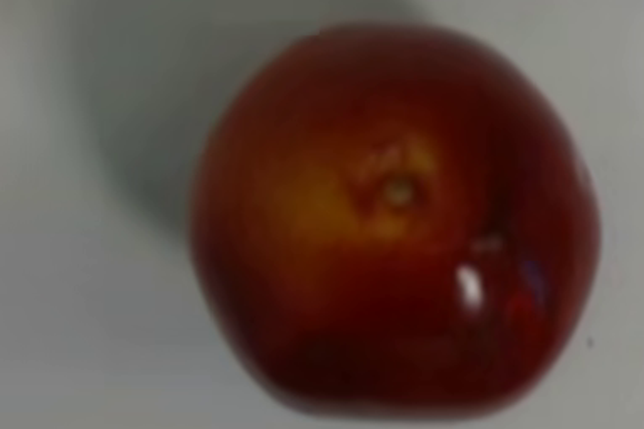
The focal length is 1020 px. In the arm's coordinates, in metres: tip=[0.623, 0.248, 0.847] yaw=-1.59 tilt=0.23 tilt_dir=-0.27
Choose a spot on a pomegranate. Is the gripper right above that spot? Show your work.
Pomegranate: pixel (395, 217)
Where the gripper would land: (341, 297)
Gap right in the image ≈ 0.009 m
Gap up in the image ≈ 0.012 m
Image right, in the arm's axes = (cos(yaw), sin(yaw)) = (cos(-1.59), sin(-1.59)) = (-0.019, -1.000)
Image up, in the arm's axes = (-sin(yaw), cos(yaw)) = (1.000, -0.019)
Move = gap right * image right + gap up * image up = 0.009 * (-0.019, -1.000) + 0.012 * (1.000, -0.019) = (0.012, -0.009) m
New position = tip + move = (0.623, 0.248) + (0.012, -0.009) = (0.635, 0.239) m
Distance to move = sqrt(0.012^2 + (-0.009)^2) = 0.015 m
Lined up (within 0.02 m)? 0.015 < 0.02, so yes
